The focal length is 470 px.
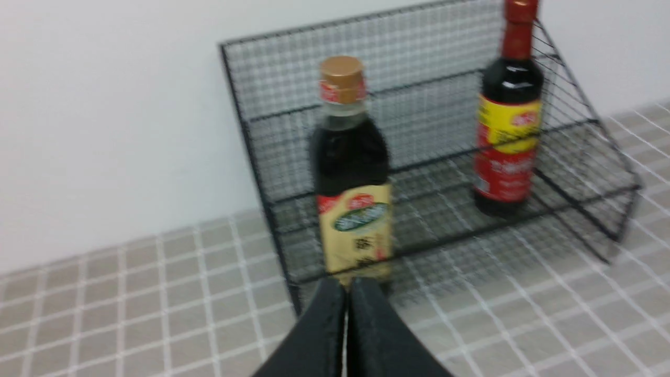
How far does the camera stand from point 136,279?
1.877 feet

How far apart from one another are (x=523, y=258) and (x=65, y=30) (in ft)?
1.754

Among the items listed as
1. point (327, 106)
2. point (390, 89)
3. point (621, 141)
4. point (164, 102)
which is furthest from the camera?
point (621, 141)

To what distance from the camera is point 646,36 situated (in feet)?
2.366

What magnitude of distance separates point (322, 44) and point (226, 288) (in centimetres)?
30.3

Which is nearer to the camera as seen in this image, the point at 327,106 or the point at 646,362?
the point at 327,106

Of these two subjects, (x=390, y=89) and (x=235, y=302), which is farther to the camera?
(x=390, y=89)

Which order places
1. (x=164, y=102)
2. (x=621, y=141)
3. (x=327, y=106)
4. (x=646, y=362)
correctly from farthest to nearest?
(x=621, y=141), (x=164, y=102), (x=646, y=362), (x=327, y=106)

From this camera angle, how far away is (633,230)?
580mm

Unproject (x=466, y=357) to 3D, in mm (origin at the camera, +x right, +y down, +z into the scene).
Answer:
(126, 159, 463)

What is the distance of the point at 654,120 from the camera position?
0.761 meters

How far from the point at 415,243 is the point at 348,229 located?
0.219 metres

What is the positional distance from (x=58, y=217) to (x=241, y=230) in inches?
8.54

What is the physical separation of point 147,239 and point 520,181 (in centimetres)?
46.7

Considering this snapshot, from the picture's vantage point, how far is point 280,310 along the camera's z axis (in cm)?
52.2

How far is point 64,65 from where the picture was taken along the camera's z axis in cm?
46.1

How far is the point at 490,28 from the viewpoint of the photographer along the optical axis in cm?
60.9

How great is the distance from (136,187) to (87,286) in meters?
0.131

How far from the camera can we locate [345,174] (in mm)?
346

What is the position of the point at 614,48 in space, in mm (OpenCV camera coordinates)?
(419, -219, 715)

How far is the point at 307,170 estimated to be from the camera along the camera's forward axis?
640mm

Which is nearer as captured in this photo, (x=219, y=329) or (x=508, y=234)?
(x=219, y=329)

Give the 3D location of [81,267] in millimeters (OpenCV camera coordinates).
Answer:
(-318, 91, 593)
